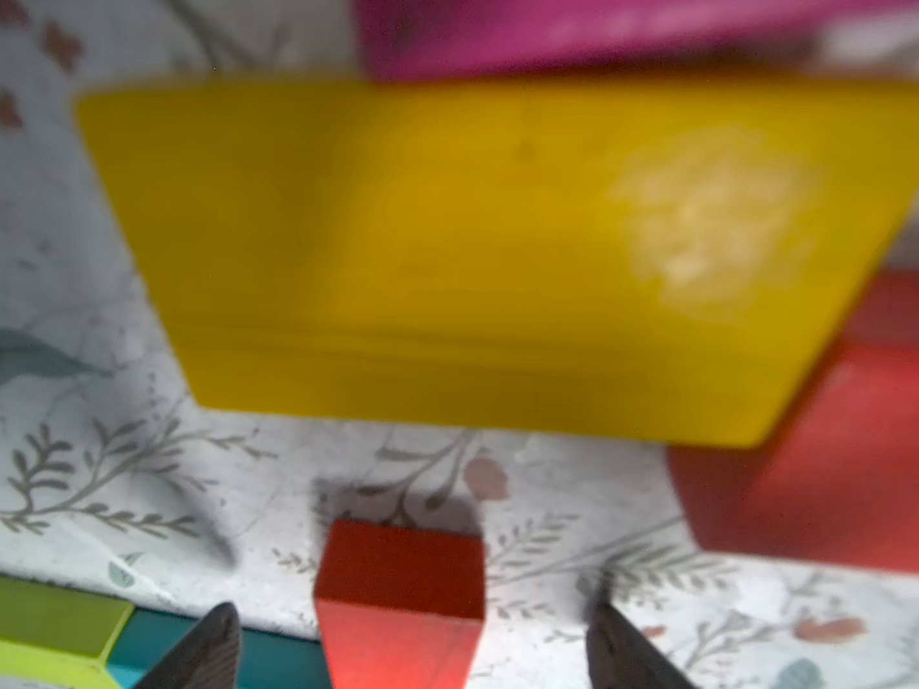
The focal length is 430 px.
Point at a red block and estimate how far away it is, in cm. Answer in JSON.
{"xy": [398, 655], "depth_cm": 8.4}
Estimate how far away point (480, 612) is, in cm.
7.3
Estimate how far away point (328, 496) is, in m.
0.081
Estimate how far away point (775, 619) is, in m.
0.088
